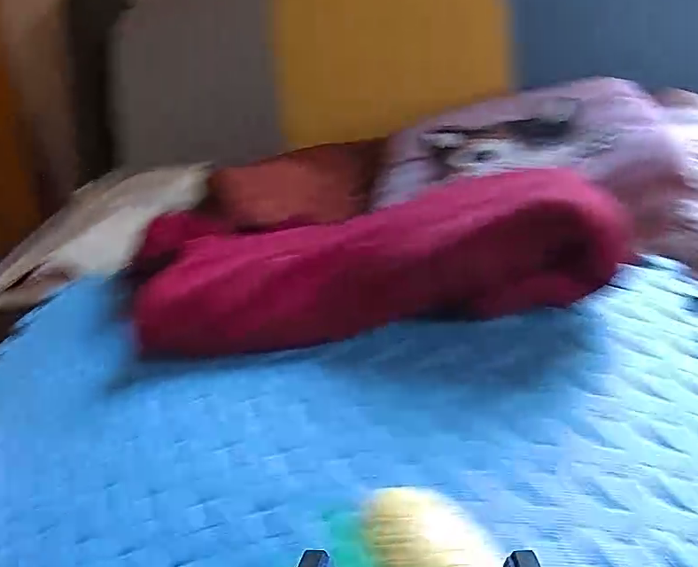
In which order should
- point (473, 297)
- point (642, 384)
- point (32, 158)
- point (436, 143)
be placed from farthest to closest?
1. point (32, 158)
2. point (436, 143)
3. point (473, 297)
4. point (642, 384)

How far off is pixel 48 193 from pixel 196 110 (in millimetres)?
739

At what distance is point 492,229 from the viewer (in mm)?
278

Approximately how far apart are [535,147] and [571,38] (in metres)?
0.294

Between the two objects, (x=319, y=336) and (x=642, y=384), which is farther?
(x=319, y=336)

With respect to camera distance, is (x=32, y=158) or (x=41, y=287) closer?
(x=41, y=287)

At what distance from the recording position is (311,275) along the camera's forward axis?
1.077 ft

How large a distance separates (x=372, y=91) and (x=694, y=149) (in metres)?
0.518

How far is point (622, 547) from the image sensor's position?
6.85 inches

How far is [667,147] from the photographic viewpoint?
462mm

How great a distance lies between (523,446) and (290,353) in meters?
0.149

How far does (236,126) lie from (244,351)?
0.725m

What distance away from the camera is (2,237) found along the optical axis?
1.220m

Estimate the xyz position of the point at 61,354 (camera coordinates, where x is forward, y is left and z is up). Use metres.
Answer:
(0.386, 0.228, -0.043)

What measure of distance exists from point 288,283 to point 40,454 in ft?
0.621

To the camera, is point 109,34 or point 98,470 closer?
point 98,470

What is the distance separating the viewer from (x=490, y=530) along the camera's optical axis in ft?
0.639

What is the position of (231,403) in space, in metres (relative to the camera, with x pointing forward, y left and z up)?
(0.291, 0.066, -0.064)

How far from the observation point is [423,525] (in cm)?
17.2

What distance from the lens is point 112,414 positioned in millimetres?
306

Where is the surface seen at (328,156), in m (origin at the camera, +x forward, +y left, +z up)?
(0.854, 0.036, 0.204)

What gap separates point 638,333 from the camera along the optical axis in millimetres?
284

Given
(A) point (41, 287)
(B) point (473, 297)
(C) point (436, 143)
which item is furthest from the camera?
(C) point (436, 143)
